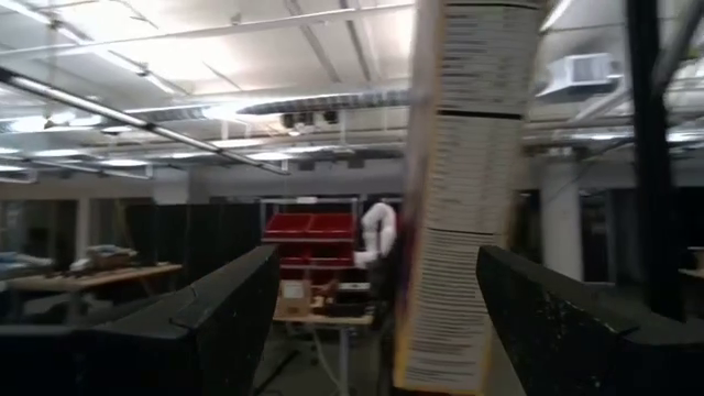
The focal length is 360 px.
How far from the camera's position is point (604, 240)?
5445mm

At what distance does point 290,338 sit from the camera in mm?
4236

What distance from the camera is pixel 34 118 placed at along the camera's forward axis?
4.612 meters

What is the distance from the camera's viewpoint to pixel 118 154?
5179mm

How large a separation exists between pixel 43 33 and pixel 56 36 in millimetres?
89

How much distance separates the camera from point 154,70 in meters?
3.776

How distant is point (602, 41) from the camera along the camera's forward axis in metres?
3.285

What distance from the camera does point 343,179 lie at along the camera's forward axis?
516.6cm

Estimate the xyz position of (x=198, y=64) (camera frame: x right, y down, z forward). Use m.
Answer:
(-1.623, -1.427, 3.686)

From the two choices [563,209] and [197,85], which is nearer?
[197,85]

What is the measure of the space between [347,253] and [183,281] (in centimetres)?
204.7

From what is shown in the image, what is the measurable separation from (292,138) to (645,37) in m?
4.675

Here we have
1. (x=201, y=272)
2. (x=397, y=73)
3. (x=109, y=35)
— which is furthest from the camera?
(x=201, y=272)

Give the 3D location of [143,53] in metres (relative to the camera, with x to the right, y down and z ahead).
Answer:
(-2.070, -1.452, 3.461)

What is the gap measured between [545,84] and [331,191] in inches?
115.79

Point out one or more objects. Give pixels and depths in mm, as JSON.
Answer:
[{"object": "box", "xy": [462, 198], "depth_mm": 187}]

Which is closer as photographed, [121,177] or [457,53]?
[457,53]

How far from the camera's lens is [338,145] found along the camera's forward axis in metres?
5.000
